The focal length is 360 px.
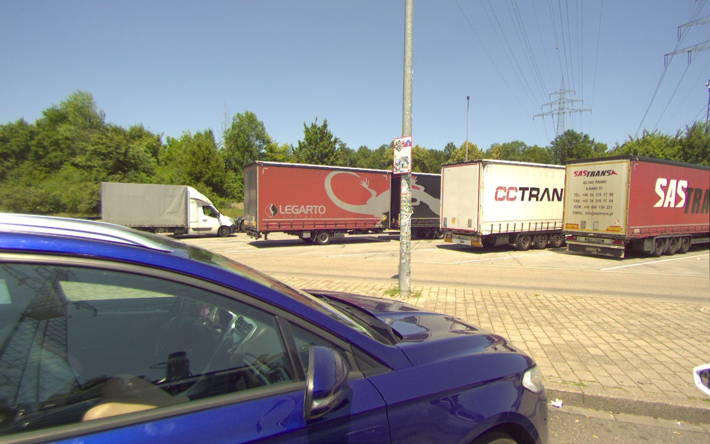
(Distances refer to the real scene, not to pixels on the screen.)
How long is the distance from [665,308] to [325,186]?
1511 cm

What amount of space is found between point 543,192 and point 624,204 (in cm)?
412

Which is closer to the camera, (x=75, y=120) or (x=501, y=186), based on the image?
(x=501, y=186)

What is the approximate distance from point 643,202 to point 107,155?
42705mm

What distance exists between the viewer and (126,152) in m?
38.5

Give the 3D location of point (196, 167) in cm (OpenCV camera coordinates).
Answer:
(-1606, -551, 3616)

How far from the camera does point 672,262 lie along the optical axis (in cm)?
1325

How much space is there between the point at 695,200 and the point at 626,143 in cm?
2461

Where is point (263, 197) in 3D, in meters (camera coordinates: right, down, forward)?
(-4.53, -1.28, 17.42)

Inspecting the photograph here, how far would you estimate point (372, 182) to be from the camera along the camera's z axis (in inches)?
809

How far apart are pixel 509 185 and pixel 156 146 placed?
142 ft

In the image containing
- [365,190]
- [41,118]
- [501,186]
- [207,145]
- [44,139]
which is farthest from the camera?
[41,118]

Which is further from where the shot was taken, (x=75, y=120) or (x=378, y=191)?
(x=75, y=120)

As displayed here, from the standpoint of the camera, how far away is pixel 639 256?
14948 mm

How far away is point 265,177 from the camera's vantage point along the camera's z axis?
57.3 ft

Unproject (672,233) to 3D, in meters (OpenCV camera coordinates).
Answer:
(14.58, 0.40, 16.84)

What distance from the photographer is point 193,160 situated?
36705mm

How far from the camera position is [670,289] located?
8012mm

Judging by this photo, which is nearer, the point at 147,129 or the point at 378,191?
the point at 378,191

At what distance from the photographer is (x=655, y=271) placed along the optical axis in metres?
11.4

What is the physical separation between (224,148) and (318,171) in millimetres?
30323

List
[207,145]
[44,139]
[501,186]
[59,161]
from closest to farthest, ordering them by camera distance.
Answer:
1. [501,186]
2. [207,145]
3. [44,139]
4. [59,161]

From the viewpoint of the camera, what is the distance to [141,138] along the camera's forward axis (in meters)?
45.4
